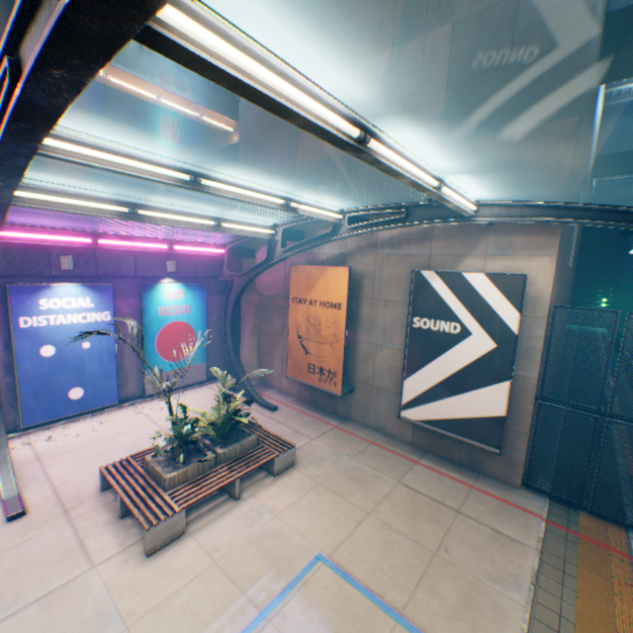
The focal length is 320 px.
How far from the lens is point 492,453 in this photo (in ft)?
28.4

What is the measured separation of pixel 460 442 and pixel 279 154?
12.2 meters

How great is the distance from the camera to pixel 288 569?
19.0 ft

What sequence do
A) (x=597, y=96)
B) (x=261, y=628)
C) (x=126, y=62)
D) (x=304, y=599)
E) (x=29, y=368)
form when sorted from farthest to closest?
(x=126, y=62), (x=597, y=96), (x=29, y=368), (x=304, y=599), (x=261, y=628)

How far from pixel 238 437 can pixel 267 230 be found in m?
6.59

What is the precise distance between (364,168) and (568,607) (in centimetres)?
1135

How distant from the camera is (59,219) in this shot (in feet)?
31.9

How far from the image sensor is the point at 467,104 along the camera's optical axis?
8312 mm

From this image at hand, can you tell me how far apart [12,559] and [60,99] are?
777 centimetres

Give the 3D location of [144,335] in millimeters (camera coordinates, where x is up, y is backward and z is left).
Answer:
(-729, -11961, 6485)

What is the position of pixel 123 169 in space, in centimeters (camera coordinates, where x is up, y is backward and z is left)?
(228, -492, 301)

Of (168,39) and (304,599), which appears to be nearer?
(168,39)

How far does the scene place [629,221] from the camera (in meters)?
5.50

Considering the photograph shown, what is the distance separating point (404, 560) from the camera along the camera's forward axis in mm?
6078

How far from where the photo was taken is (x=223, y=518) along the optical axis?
270 inches

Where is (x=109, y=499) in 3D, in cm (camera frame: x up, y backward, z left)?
(-420, -725, 474)

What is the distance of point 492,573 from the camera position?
5.90 metres

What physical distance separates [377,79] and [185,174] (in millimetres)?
7681

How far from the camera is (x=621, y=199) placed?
122ft

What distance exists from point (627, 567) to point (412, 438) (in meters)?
5.05

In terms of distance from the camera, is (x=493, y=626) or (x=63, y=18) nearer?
(x=63, y=18)

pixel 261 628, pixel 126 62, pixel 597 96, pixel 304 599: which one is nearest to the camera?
pixel 261 628

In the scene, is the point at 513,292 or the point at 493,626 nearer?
the point at 493,626
